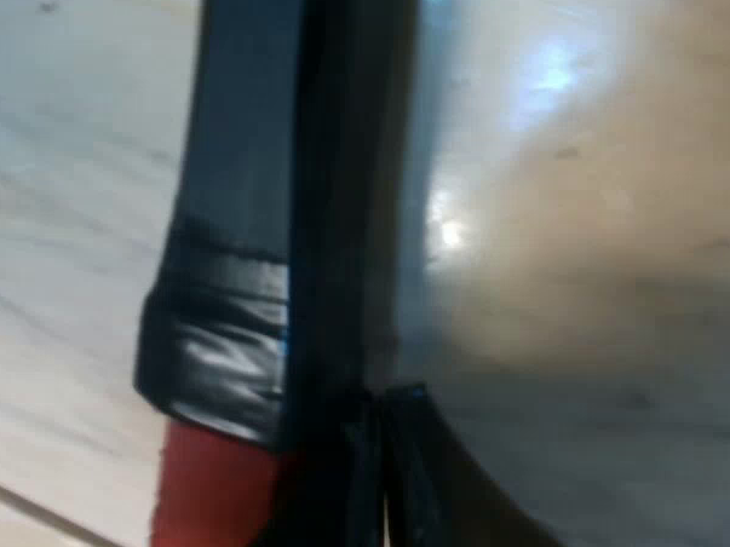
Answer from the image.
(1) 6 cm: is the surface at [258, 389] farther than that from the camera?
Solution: yes
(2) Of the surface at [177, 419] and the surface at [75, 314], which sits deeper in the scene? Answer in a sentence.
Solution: Out of the surface at [177, 419] and the surface at [75, 314], the one further from the camera is the surface at [75, 314].
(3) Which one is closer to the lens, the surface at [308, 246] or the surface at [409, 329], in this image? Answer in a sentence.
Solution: Out of the surface at [308, 246] and the surface at [409, 329], closest to the camera is the surface at [308, 246].
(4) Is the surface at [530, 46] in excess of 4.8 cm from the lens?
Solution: yes
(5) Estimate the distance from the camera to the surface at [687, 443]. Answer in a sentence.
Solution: From the viewpoint of this photo, the surface at [687, 443] is 9.9 cm away.
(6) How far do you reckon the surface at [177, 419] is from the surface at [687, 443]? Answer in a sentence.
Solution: Between the surface at [177, 419] and the surface at [687, 443], the distance is 6.8 cm.
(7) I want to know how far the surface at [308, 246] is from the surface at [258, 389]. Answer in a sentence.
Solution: The straight-line distance between the surface at [308, 246] and the surface at [258, 389] is 1.8 cm.
